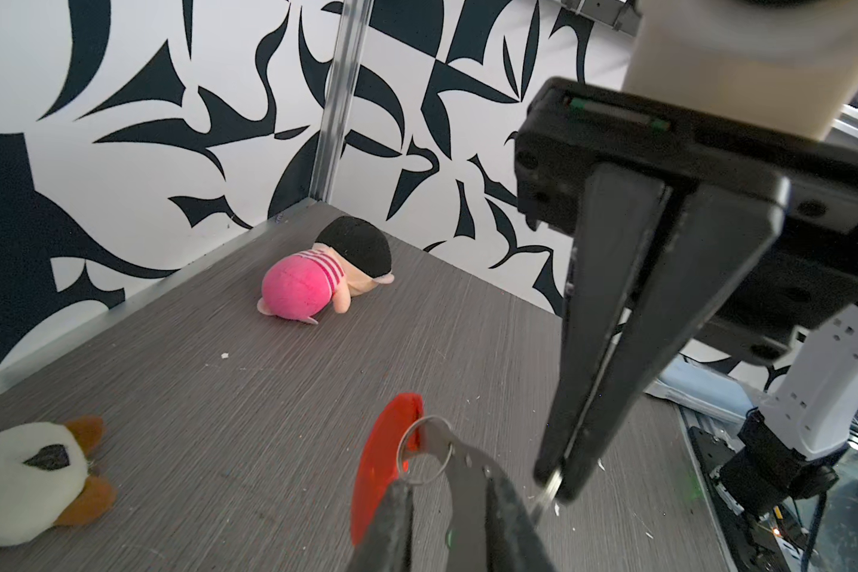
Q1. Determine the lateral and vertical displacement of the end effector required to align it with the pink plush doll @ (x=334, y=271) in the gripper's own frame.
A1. You'd move 137mm left and 137mm down.

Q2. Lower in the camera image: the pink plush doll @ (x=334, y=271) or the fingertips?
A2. In the camera image, the fingertips appear lower than the pink plush doll @ (x=334, y=271).

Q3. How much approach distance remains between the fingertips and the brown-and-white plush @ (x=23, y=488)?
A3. About 116mm along the axis.

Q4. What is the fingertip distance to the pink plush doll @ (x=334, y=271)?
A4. Roughly 442mm.

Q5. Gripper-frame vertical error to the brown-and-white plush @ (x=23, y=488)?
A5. Move the gripper 143mm down.

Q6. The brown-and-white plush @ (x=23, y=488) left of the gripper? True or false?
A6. True

